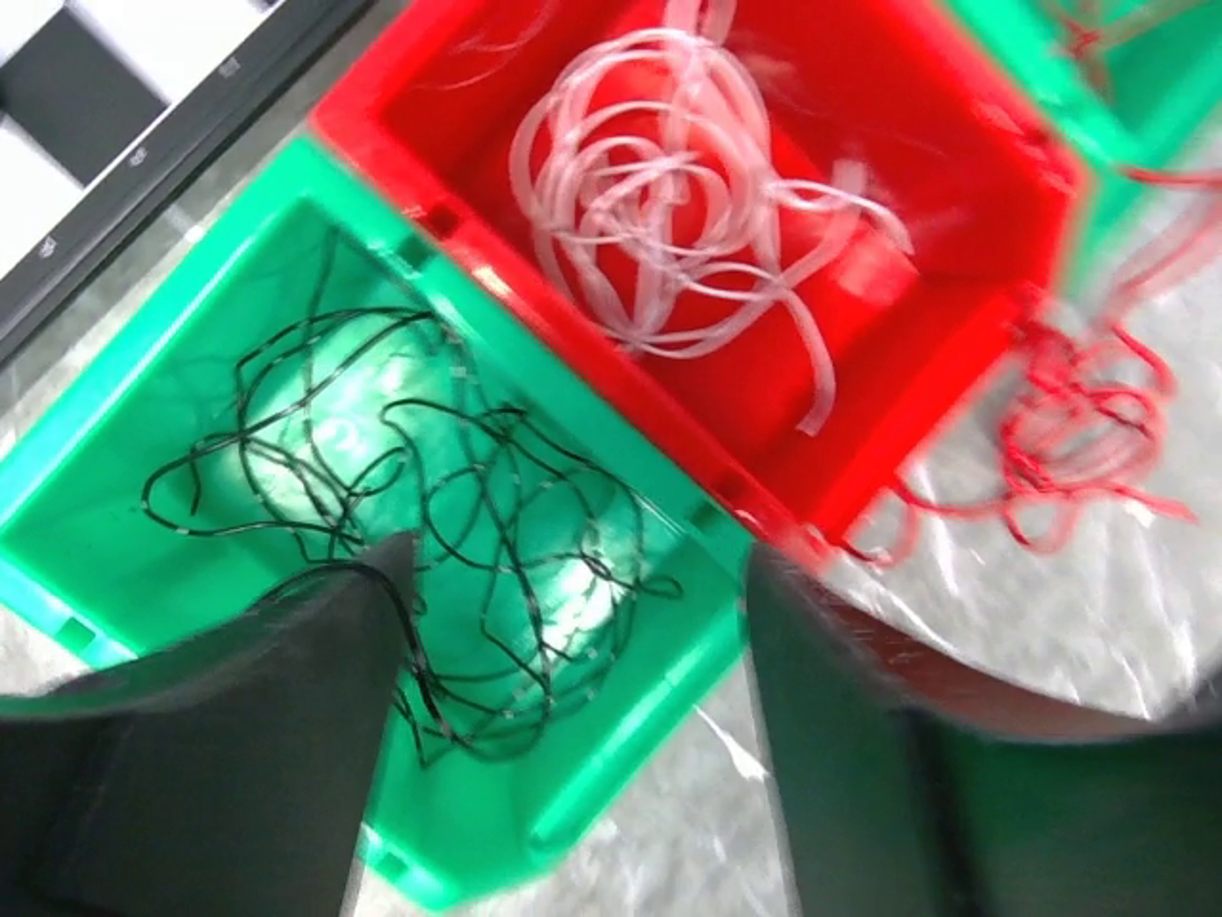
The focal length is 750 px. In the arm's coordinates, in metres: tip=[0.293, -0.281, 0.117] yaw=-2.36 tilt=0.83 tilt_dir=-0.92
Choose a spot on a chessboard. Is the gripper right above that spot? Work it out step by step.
Chessboard: at (125, 94)
Going straight down, the gripper lands at: (552, 499)
Offset right in the image ≈ -0.119 m
Offset up in the image ≈ 0.113 m
Image right, in the arm's axes = (cos(yaw), sin(yaw)) = (cos(-2.36), sin(-2.36)) = (-0.710, -0.704)
Image up, in the arm's axes = (-sin(yaw), cos(yaw)) = (0.704, -0.710)
Move = offset right * image right + offset up * image up = -0.119 * (-0.710, -0.704) + 0.113 * (0.704, -0.710) = (0.164, 0.004) m
Goal = tip + move = (0.293, -0.281) + (0.164, 0.004) = (0.457, -0.277) m
Distance to move = sqrt(0.164^2 + 0.004^2) = 0.164 m
Lined up (within 0.02 m)? 0.164 >= 0.02, so no
